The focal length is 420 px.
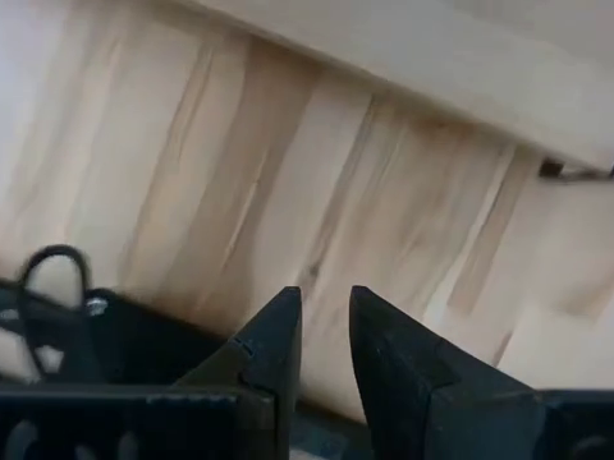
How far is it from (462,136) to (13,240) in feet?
0.883

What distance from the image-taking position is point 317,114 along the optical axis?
0.773 ft

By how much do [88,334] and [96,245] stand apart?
5.1cm

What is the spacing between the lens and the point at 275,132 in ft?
0.774

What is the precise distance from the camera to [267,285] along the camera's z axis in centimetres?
24.3

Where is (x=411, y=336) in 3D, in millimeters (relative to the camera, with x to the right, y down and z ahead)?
(19, 20, 76)

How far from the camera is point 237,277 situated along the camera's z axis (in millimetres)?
243

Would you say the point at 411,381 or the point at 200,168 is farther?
the point at 200,168

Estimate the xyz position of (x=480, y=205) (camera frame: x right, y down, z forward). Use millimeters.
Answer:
(100, -14, 242)

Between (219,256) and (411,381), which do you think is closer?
(411,381)

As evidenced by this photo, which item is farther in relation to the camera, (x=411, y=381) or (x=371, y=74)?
(x=371, y=74)

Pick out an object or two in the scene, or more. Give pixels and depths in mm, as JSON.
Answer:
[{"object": "black rail", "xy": [73, 334], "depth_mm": 230}]

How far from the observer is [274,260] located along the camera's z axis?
0.795ft

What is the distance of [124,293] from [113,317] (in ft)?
0.056

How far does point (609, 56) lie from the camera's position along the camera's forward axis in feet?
0.632

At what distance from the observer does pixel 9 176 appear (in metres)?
0.235

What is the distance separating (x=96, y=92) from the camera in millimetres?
232

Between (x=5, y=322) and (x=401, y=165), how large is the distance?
24.7 centimetres
